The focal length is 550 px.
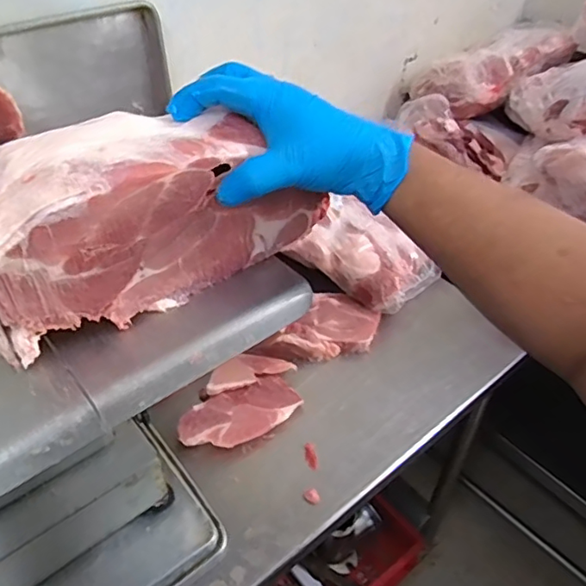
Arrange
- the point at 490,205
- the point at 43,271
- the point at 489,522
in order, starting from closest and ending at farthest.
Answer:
the point at 43,271
the point at 490,205
the point at 489,522

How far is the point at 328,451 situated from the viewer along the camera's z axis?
0.772m

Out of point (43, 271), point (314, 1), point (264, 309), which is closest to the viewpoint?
point (43, 271)

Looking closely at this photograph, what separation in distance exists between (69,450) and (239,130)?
254mm

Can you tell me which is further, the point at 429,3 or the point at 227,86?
the point at 429,3

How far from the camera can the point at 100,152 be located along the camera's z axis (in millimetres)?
366

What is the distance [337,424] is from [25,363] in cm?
51.6

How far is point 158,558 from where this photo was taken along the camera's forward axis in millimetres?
635

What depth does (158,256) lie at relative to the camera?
403 mm

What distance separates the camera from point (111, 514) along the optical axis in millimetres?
638

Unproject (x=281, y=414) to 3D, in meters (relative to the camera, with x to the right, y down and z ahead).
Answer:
(-0.017, 0.175, 0.795)

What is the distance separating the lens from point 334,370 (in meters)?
0.887

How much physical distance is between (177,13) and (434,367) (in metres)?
0.698

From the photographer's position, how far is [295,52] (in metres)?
1.053

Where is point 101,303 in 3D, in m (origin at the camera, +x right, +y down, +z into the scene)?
(-0.135, 0.008, 0.392)

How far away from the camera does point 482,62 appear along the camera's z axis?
1167mm

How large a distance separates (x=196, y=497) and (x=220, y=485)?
1.38 inches

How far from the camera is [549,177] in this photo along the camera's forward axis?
0.898 meters

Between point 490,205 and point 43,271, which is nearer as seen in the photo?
point 43,271

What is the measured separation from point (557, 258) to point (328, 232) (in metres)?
0.612

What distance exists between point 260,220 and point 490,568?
1333 millimetres

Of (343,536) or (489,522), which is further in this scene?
(489,522)

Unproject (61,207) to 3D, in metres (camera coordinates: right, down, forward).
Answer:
(-0.140, -0.052, 0.336)
